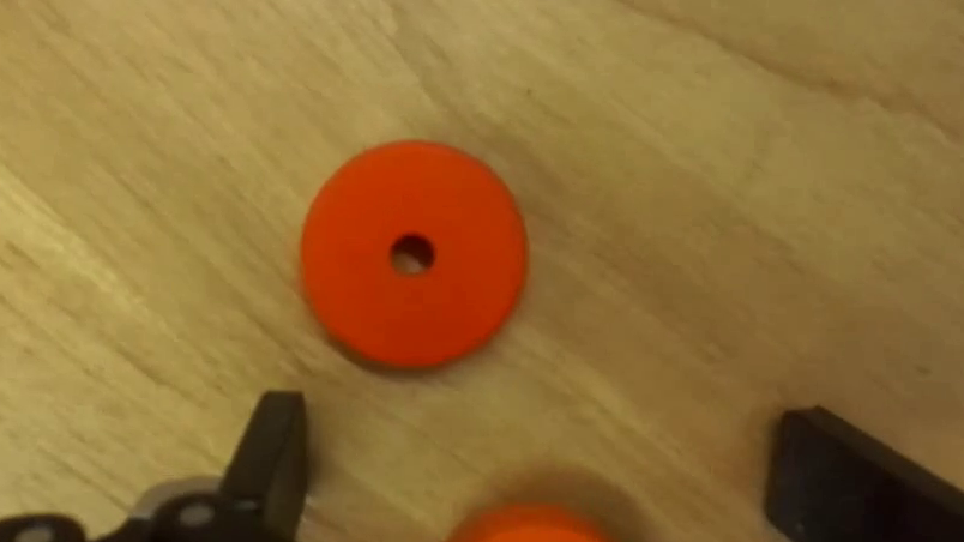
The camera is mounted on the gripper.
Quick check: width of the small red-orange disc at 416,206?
3.6 cm

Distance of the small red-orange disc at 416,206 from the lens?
13.9 cm

